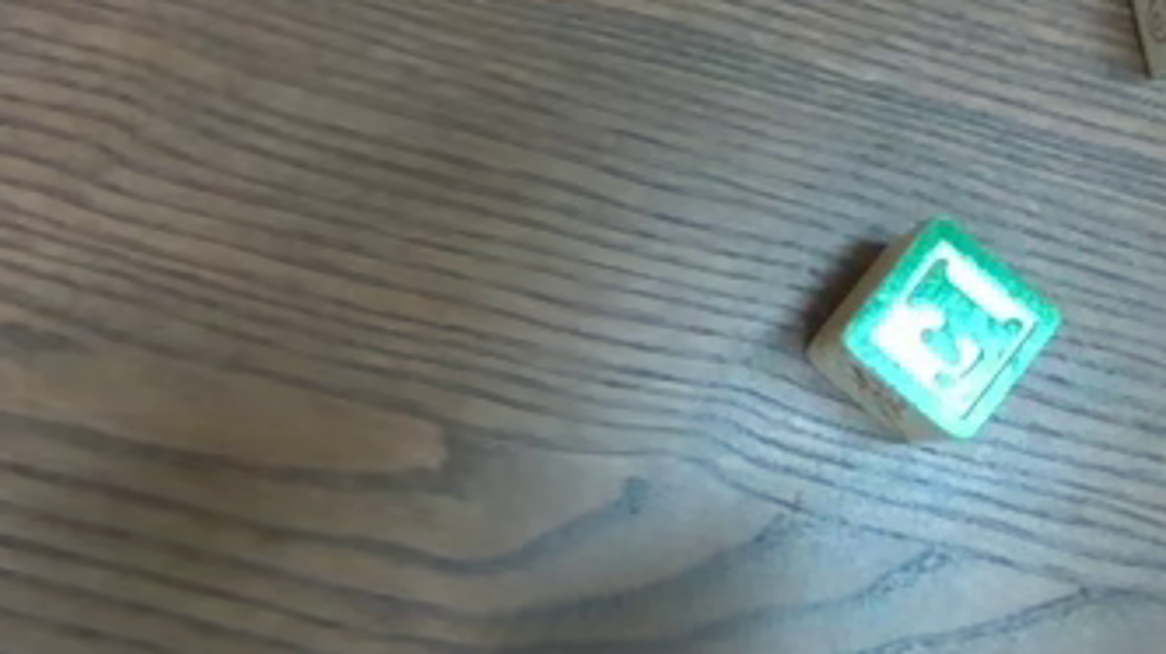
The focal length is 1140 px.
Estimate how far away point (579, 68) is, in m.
0.228
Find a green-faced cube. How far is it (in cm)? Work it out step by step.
Position in the image: (943, 327)
Edge pixels: (862, 277), (1007, 393)
Span in pixels = √((1007 − 862)² + (393 − 277)²) = 186 px
Physical span ≈ 3.3 cm
Distance = focal length × physical span ÷ span in pixels = 1140 × 3.3 ÷ 186 = 20.2 cm
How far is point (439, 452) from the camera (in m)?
0.222
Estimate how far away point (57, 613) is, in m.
0.213
